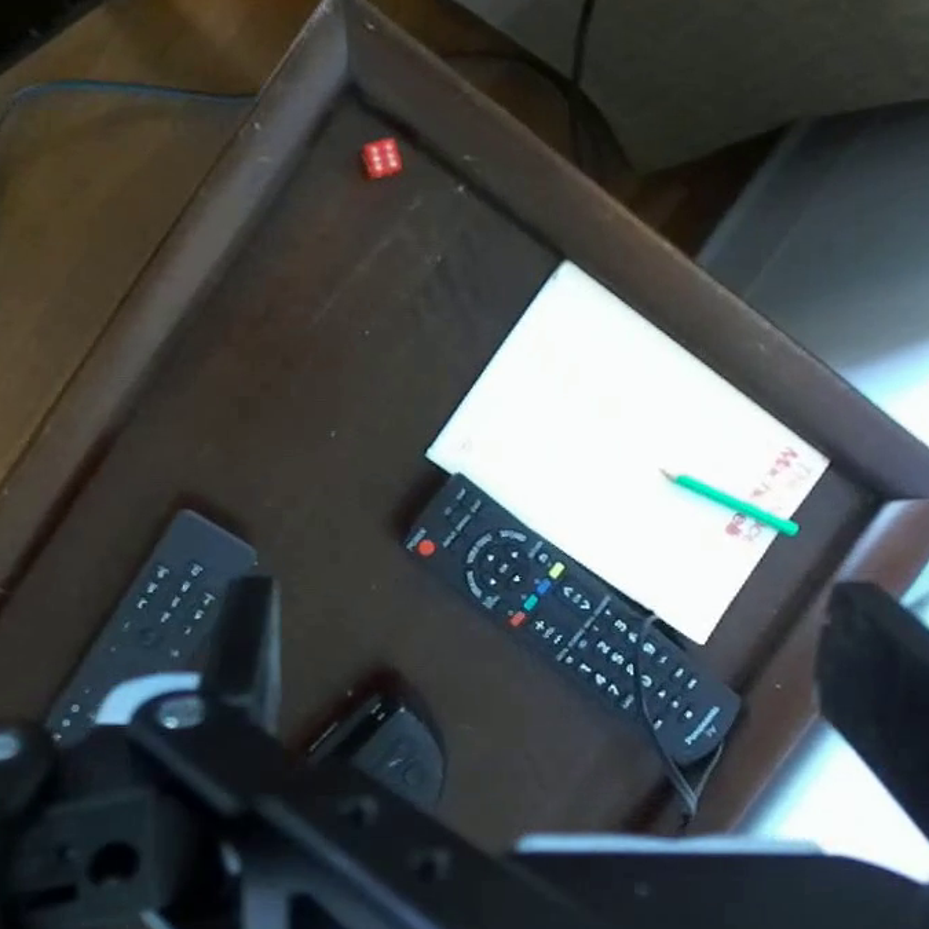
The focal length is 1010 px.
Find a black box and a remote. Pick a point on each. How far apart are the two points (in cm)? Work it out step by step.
Black box: at (410, 752), depth ≈ 51.8 cm
Remote: at (574, 621), depth ≈ 53.7 cm
Gap across the image ≈ 10.9 cm
Depth gap = 53.7 - 51.8 = 1.9 cm
Distance = √(gap across the image² + depth gap²) = √(10.9² + 1.9²) = 11.1 cm
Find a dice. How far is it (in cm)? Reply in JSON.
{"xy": [381, 157], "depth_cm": 49.1}
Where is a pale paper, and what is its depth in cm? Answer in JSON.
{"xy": [570, 398], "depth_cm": 53.1}
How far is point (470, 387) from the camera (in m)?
0.527
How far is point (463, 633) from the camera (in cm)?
55.0
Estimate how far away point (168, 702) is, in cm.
11.6
